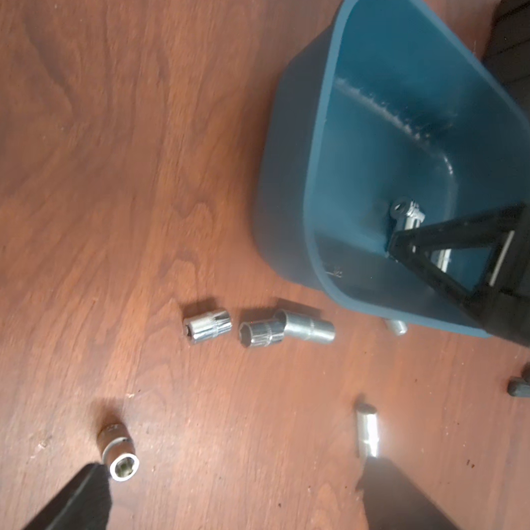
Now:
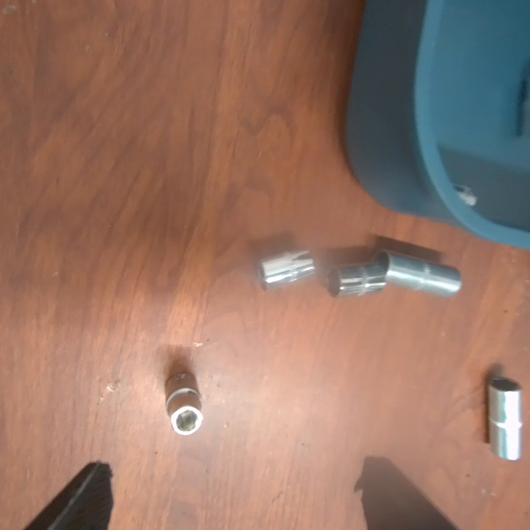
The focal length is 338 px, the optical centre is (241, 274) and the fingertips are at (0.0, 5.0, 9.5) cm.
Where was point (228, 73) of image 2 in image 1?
[165, 169]
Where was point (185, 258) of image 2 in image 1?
[122, 318]
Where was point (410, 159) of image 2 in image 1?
[299, 243]
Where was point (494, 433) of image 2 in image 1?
[362, 449]
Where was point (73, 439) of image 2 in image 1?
out of view
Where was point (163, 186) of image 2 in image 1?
[105, 257]
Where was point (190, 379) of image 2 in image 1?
[122, 429]
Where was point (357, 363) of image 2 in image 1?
[263, 401]
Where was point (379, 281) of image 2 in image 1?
[280, 334]
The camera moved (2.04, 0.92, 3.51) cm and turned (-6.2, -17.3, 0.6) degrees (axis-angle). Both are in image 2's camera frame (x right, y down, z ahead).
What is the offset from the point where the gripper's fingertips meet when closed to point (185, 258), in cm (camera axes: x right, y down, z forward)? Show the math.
Same point in image 1: (122, 318)
Lens distortion: small
With the camera's turn undone = (122, 318) rotated by (6.2, 17.3, -0.6) degrees = (229, 280)
Shift in x = 229 - 185 = 44 px
Pixels from centre = 229 - 241 = -12 px
Depth = (focal length * move right - pixels from centre * move ahead) / shift = (338 * 2.04 - (-12) * 3.51) / 44 = (689.52 - (-42.12)) / 44 = 731.64 / 44 = 16.6 cm
Right of the camera = (x - centre x) * depth / focal length = (185 - 241) * 16.6 / 338 = -2.8 cm
Down from the camera = (y - centre y) * depth / focal length = (258 - 274) * 16.6 / 338 = -0.8 cm
From the fingertips = (right, down, depth) - fingertips = (-2.8, -0.8, 16.6) - (0.0, 5.0, 9.5) = (-2.8, -5.8, 7.1) cm
Would closing now pinch that exact spot? no
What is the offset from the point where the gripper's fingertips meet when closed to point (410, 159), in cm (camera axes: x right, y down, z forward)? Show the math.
Same point in image 1: (299, 243)
Lens distortion: small, but non-square pixels can throw off triangulation
Estimated depth ≈ 11.6 cm
Right of the camera ≈ 5.8 cm
Down from the camera ≈ -3.7 cm
From the fingertips = (right, down, depth) - fingertips = (5.8, -3.7, 11.6) - (0.0, 5.0, 9.5) = (5.8, -8.7, 2.1) cm
Would closing now pinch that exact spot? no
